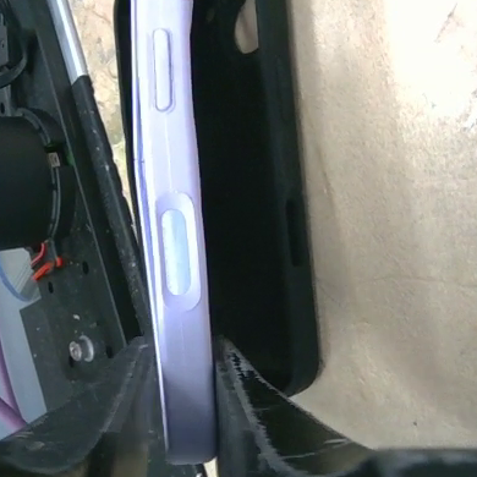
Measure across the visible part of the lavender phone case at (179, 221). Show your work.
Actual span ≈ 1.3 cm
Edges: (141, 223), (201, 220)
Span in the image = √((201 − 141)² + (223 − 220)²) = 60 px
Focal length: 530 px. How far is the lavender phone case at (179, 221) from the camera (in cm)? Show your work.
Distance = focal length × actual span / span in the image = 530 × 1.3 / 60 = 11.5 cm
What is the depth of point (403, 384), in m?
0.14
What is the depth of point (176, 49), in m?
0.12
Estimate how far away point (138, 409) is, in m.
0.12
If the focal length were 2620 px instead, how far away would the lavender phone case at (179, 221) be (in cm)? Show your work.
Distance = focal length × actual span / span in the image = 2620 × 1.3 / 60 = 56.8 cm
